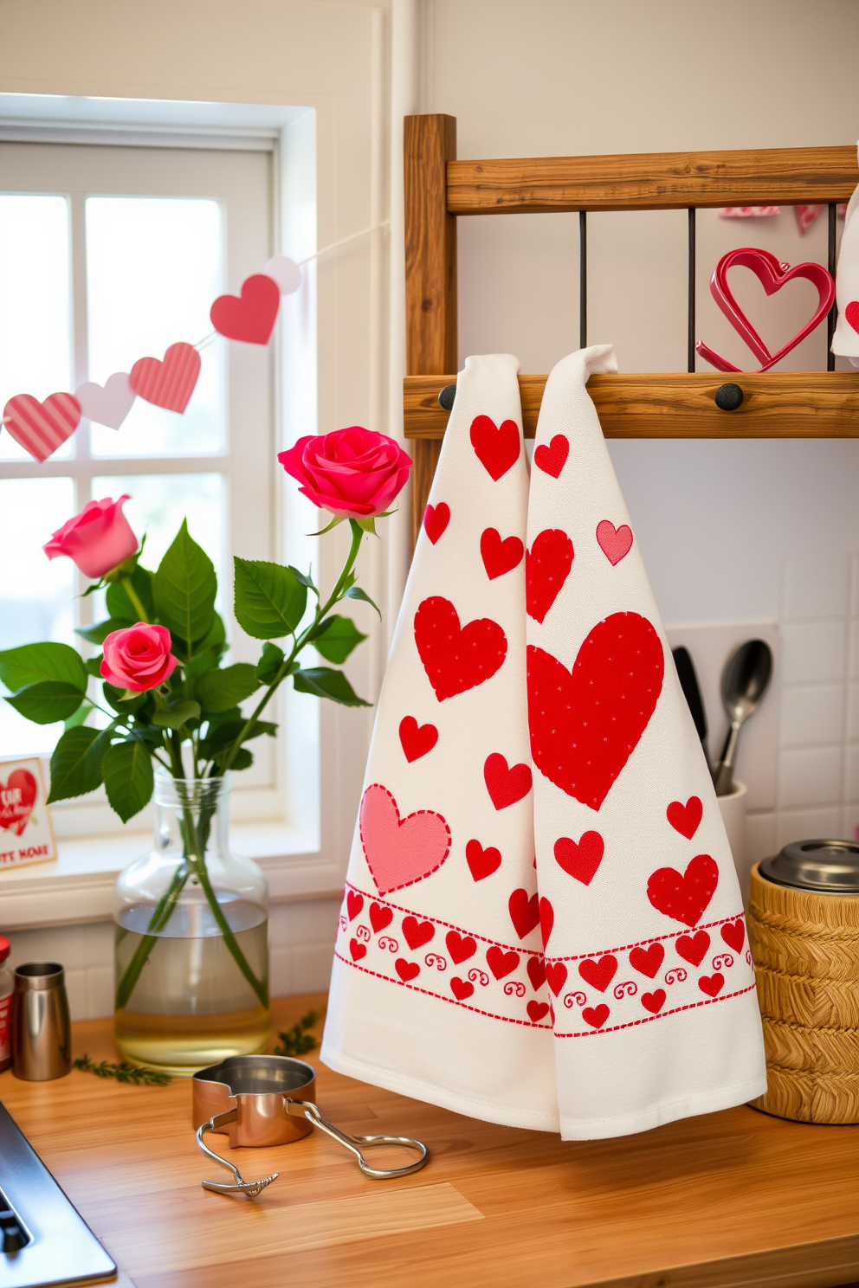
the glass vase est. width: 0.10 metres.
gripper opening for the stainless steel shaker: 0.04 metres.
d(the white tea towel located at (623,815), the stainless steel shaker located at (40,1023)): 0.44 metres.
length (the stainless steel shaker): 0.08 metres.
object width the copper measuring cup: 0.09 metres.
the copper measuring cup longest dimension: 0.16 metres.
